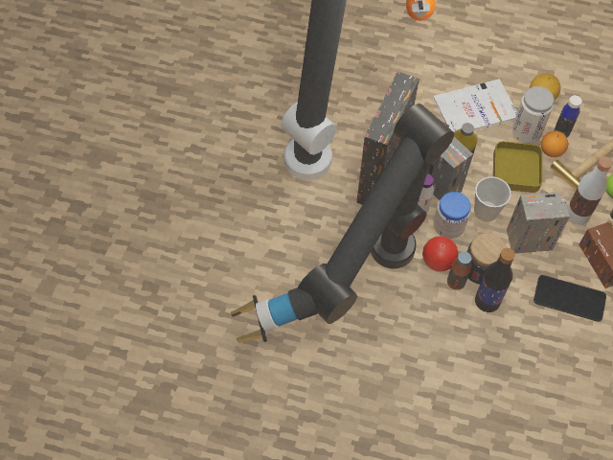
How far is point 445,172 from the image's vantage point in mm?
2194

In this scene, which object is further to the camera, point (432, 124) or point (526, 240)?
point (526, 240)

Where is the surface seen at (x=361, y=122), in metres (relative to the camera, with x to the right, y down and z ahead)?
(0.142, -0.277, 2.416)

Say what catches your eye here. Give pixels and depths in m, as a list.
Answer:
- bottle (495, 282): 2.034 m
- tray (519, 165): 2.354 m

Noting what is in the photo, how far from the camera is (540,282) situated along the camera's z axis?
7.184 ft

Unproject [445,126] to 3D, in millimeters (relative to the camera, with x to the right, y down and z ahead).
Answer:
(270, -199, 1816)

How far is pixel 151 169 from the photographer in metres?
2.336

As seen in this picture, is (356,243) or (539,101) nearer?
(356,243)

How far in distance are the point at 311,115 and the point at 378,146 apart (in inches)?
7.33

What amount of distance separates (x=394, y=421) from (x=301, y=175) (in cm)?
64.7

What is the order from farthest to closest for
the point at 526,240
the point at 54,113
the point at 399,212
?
the point at 54,113 → the point at 526,240 → the point at 399,212

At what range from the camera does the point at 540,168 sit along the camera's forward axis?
7.653ft

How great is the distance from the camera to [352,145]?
238.0 centimetres

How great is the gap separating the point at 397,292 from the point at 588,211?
494mm

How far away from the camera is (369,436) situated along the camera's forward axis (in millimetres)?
2012

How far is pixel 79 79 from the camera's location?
2.470 metres

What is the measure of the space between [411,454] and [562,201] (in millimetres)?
659

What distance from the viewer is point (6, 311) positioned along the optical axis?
214.1cm
